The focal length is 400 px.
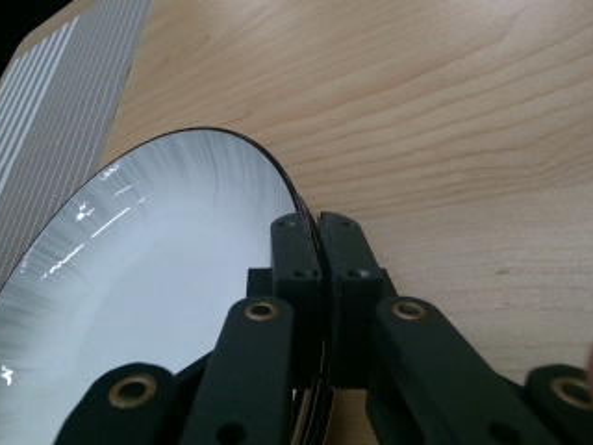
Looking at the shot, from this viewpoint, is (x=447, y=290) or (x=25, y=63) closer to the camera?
(x=447, y=290)

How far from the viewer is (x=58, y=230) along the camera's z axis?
0.634 feet

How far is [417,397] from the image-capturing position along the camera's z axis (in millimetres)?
57

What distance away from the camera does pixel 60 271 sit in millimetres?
194

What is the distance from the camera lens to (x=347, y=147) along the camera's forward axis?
183 mm

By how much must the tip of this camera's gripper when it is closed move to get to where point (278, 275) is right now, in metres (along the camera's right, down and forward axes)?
(-0.007, 0.004, -0.036)

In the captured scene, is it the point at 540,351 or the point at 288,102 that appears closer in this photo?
the point at 540,351

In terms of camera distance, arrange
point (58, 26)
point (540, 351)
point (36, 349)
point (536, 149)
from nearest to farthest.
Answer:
point (540, 351), point (536, 149), point (36, 349), point (58, 26)

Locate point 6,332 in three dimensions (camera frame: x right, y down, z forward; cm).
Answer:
(-13.6, 5.2, 18.2)

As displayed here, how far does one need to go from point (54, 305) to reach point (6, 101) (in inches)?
16.94

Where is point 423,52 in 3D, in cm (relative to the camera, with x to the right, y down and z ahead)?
(5.8, -7.7, 18.5)

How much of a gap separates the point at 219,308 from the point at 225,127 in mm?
122

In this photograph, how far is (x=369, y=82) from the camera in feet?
0.636

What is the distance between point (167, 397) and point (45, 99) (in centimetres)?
46.9

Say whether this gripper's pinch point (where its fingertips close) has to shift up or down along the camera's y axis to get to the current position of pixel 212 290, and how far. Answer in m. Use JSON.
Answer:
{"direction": "down", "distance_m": 0.021}

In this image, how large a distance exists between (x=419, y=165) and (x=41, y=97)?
0.437m

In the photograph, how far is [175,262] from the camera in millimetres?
177

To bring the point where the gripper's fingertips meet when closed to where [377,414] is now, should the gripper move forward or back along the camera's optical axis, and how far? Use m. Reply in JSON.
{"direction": "back", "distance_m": 0.038}

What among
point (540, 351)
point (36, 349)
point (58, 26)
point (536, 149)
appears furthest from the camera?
point (58, 26)

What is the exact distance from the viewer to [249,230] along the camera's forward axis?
0.517 feet

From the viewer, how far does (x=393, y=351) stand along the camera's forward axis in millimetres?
65

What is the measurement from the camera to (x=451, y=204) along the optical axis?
0.486ft

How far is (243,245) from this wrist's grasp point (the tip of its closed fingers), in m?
0.052

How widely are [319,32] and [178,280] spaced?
0.159 meters

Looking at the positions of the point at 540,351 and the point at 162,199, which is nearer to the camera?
the point at 540,351

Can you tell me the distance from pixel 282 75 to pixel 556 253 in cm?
16.5

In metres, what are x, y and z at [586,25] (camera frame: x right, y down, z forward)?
(0.107, -0.073, 0.152)
